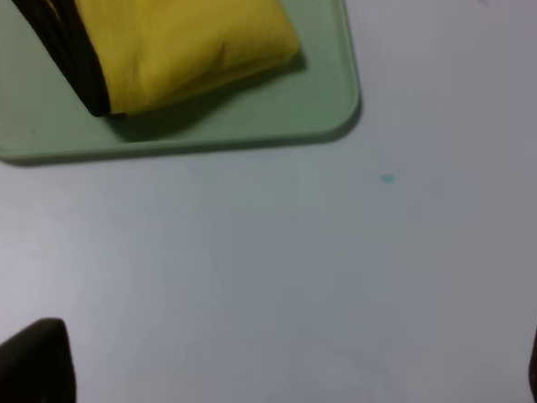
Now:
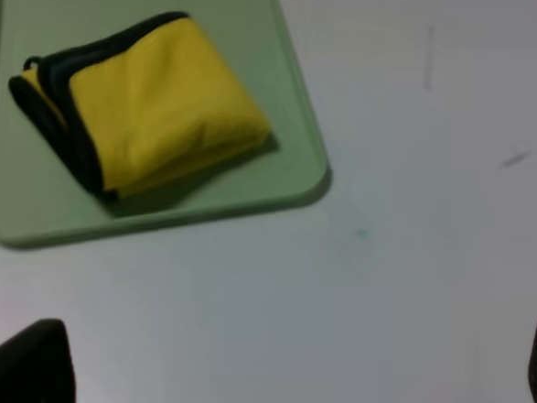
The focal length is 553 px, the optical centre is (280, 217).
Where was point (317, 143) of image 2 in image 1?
[351, 66]
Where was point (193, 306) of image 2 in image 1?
[204, 245]
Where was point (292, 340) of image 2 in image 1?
[302, 289]
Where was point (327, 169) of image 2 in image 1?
[359, 102]
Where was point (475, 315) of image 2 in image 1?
[491, 276]
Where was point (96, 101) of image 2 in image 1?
[102, 1]
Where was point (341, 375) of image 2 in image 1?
[348, 328]
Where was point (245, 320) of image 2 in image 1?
[256, 264]
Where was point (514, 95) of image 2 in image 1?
out of view
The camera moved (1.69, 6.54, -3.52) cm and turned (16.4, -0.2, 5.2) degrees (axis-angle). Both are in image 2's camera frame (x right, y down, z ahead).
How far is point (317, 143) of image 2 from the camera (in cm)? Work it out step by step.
In image 1: (351, 66)
Lens distortion: small
Corrected for the turn = (351, 66) rotated by (-16.4, 0.2, -5.2) degrees = (344, 222)
Disparity in y = 222 - 143 = 79 px
Pixels from centre = 222 - 217 = 5 px
Depth = (focal length * move down - pixels from centre * move ahead) / disparity = (553 * 6.54 - 5 * (-3.52)) / 79 = (3616.62 - (-17.6)) / 79 = 3634.22 / 79 = 46.0 cm
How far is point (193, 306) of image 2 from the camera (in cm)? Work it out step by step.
In image 1: (204, 245)
Lens distortion: small
Corrected for the turn = (204, 245) rotated by (-16.4, 0.2, -5.2) degrees = (212, 418)
Disparity in y = 418 - 306 = 112 px
Pixels from centre = 418 - 217 = 201 px
Depth = (focal length * move down - pixels from centre * move ahead) / disparity = (553 * 6.54 - 201 * (-3.52)) / 112 = (3616.62 - (-707.52)) / 112 = 4324.14 / 112 = 38.6 cm
